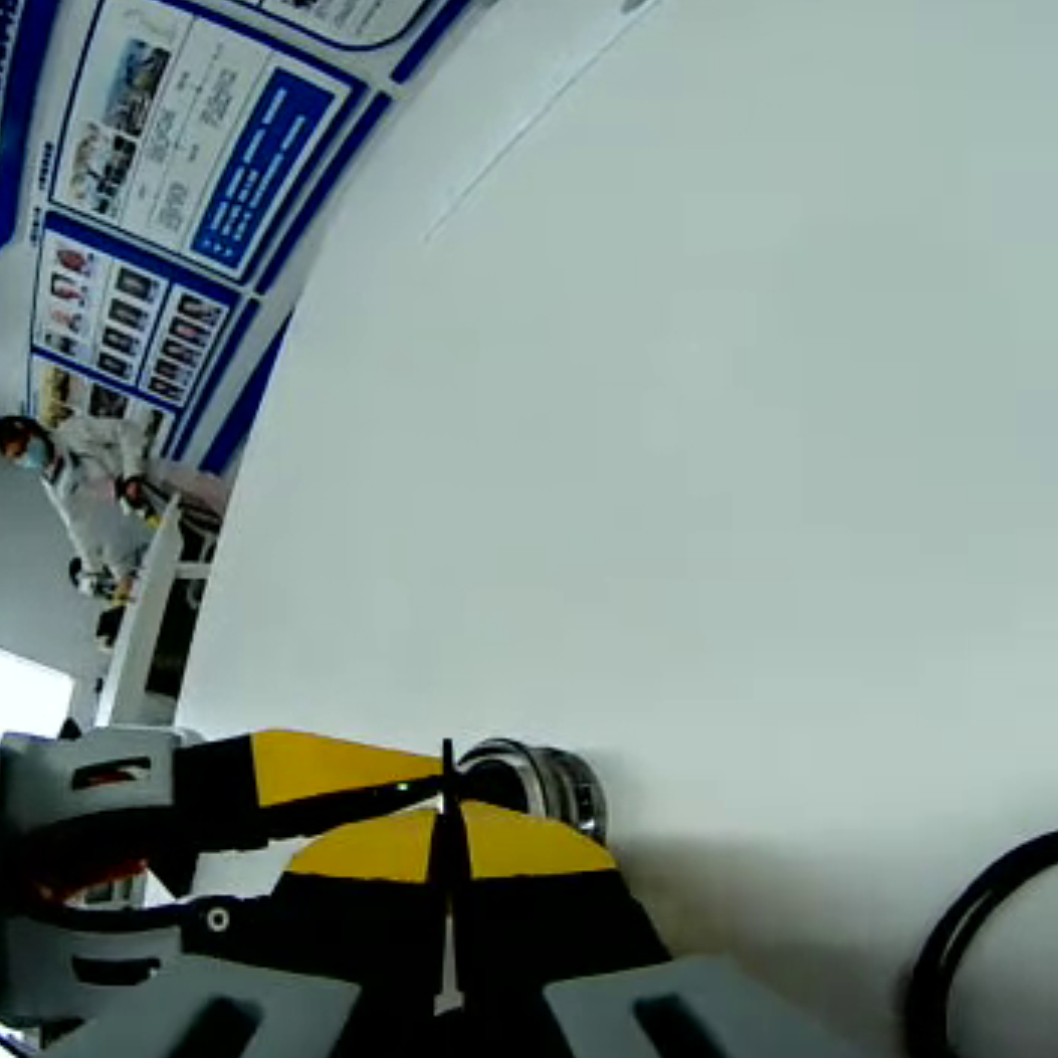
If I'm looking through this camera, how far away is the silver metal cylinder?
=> That's 12.7 centimeters.
